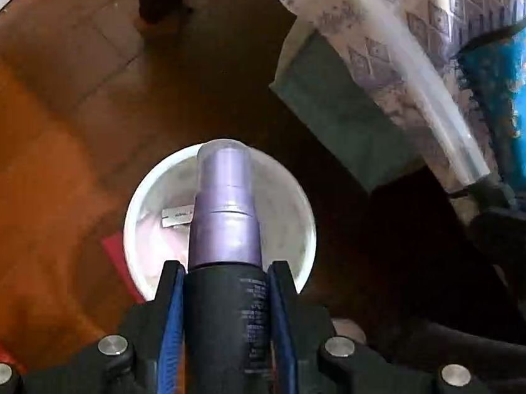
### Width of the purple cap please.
Roughly 1.9cm

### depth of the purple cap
Roughly 11.4cm

